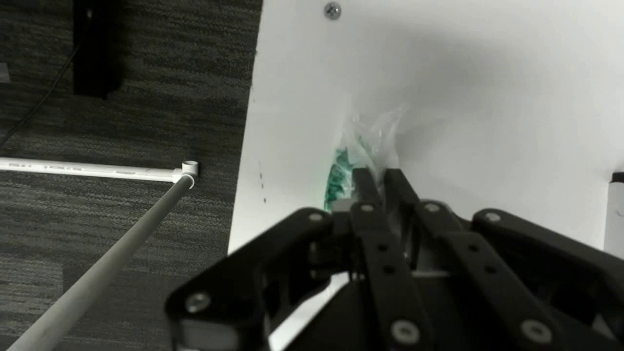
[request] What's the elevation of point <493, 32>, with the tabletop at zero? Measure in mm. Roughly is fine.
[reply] 0 mm
